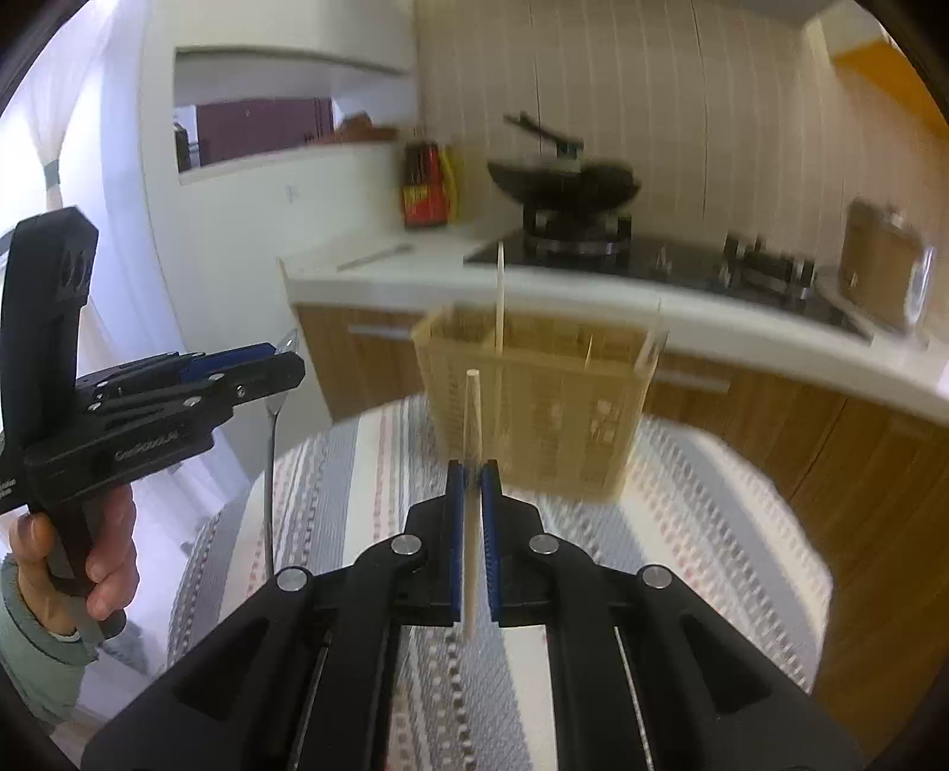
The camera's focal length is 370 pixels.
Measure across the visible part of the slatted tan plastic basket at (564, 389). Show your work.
Actual span ≈ 15.4 cm
Edges: (519, 486), (541, 315)
Span in the image = √((541 - 519)² + (486 - 315)²) = 172 px
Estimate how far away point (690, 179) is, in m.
0.70
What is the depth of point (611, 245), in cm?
61.4
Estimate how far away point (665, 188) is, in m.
0.74
